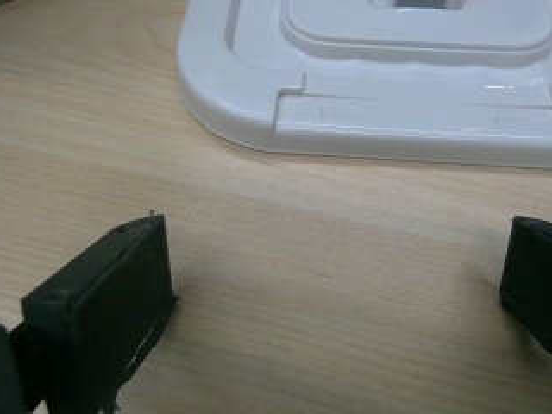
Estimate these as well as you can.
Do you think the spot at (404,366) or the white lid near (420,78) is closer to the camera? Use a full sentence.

In the depth comparison of the spot at (404,366) and the white lid near (420,78), the closer one is the spot at (404,366).

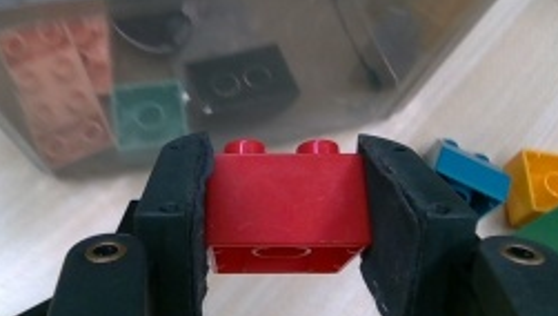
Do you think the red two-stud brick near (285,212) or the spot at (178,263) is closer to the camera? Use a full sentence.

In the depth comparison of the red two-stud brick near (285,212) and the spot at (178,263), the closer one is the spot at (178,263).

